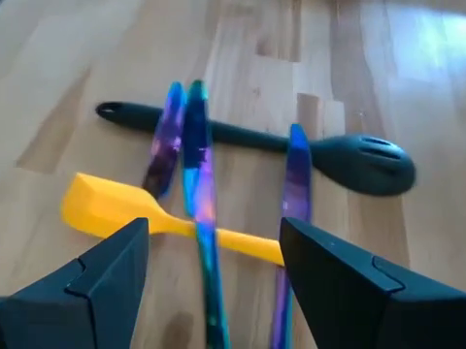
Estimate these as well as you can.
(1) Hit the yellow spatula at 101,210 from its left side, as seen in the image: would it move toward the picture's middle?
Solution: yes
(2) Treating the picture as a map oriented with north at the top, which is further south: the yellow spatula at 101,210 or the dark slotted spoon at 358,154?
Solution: the yellow spatula
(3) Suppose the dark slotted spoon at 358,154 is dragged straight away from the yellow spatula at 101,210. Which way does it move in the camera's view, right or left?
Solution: right
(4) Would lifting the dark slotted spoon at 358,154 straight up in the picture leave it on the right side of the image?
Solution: yes
